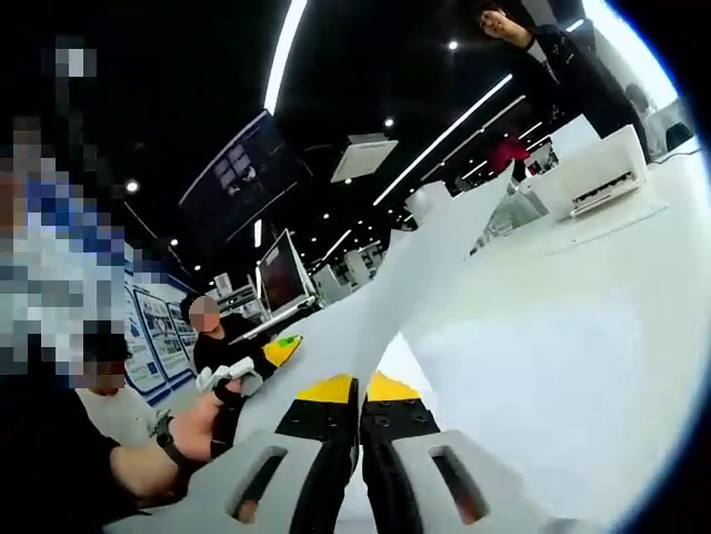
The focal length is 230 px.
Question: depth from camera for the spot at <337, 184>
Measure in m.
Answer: 4.157 m

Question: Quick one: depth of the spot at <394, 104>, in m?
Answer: 2.652 m

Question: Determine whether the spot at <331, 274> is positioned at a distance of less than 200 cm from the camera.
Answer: no

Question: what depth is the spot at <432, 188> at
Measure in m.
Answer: 6.483 m

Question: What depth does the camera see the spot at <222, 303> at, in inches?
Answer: 163.5 in

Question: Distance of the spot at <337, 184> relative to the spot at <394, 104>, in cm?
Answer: 189.9 cm

